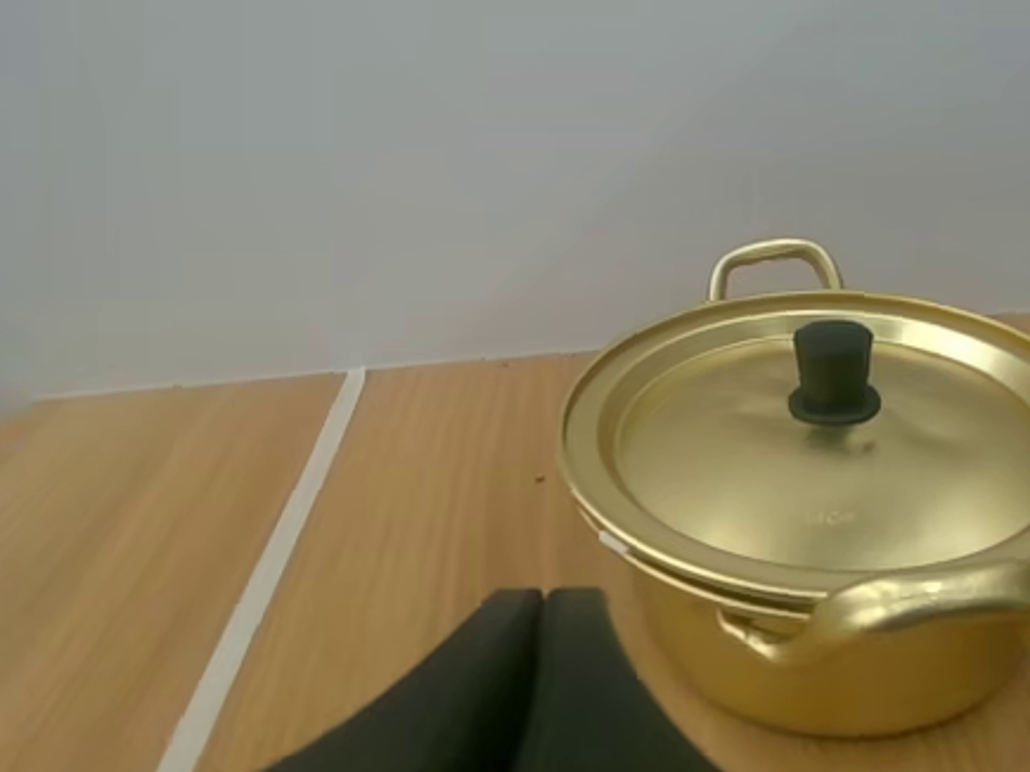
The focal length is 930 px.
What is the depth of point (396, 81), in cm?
42.1
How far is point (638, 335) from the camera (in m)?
0.335
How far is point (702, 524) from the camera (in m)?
0.248
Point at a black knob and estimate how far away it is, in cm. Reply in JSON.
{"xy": [834, 349], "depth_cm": 26.3}
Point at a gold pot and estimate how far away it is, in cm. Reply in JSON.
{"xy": [851, 486], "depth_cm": 25.1}
